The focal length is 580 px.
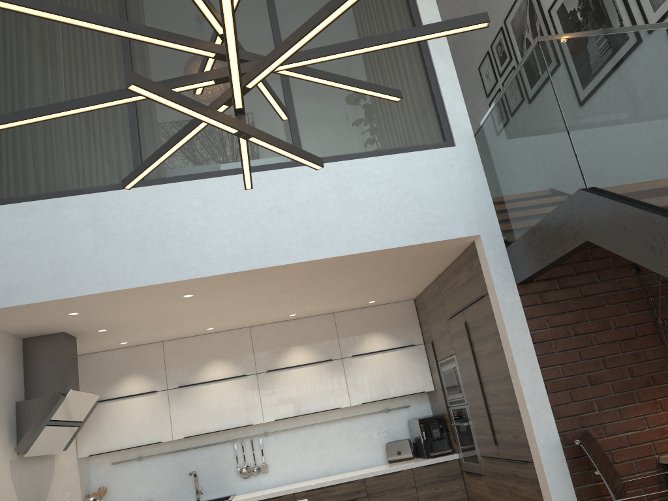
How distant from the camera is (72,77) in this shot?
422cm

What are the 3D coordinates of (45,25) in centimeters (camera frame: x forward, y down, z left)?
(433, -168, 215)

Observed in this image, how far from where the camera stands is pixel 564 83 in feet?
10.3

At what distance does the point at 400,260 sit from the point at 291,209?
947 millimetres

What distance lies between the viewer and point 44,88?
13.7 feet

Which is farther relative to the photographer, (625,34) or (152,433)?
(152,433)

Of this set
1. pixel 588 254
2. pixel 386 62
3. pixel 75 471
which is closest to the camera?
pixel 588 254

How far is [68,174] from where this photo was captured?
13.1 feet

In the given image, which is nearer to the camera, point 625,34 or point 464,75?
point 625,34

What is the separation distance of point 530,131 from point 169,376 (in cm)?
398

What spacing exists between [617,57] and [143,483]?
532 cm

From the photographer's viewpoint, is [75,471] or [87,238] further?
[75,471]

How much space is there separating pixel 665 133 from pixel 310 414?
414 cm

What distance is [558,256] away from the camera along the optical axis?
11.2 feet

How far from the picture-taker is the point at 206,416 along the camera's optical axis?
218 inches

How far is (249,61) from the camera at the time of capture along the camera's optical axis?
138 centimetres

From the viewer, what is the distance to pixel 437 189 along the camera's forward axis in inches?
164

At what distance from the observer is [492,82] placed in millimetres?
6515

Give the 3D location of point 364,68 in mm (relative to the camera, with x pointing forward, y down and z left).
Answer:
(4470, -1404, -239)

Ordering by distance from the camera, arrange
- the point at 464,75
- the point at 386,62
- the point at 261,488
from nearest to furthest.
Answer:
the point at 386,62
the point at 261,488
the point at 464,75

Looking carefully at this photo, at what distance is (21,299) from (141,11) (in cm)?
233

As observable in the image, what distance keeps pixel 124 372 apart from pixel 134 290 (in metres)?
2.11

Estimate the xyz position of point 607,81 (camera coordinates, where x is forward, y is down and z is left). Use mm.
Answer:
(2791, -814, -1320)
